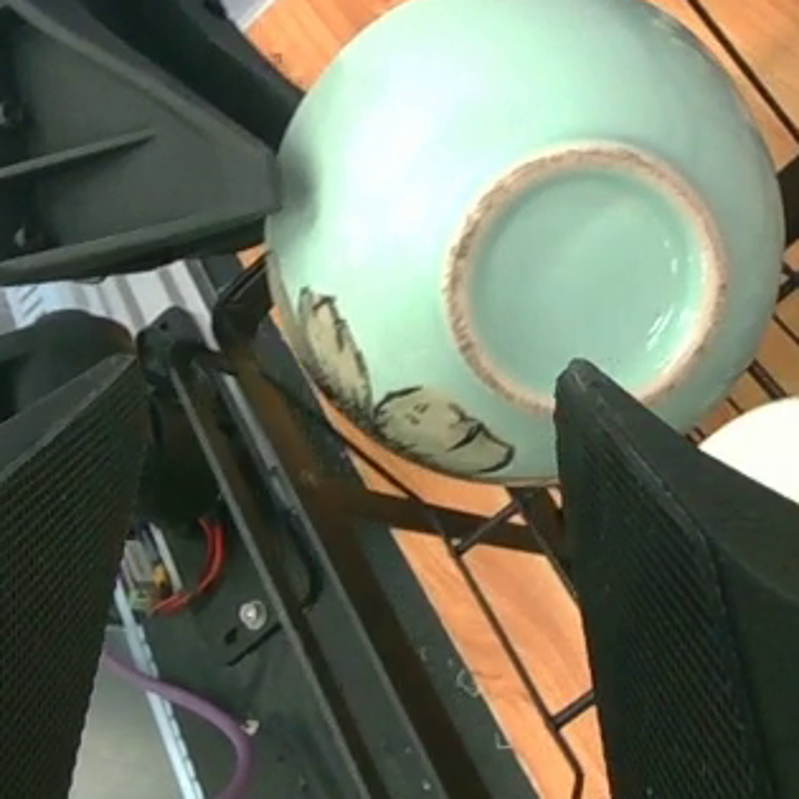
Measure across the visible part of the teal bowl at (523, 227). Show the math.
Real size ≈ 10.6 cm
Edges: (282, 321), (754, 128)
Size in pixels = √((754 - 282)² + (321 - 128)²) = 510 px
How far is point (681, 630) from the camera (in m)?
0.086
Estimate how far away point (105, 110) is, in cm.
24.0
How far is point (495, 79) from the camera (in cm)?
21.1
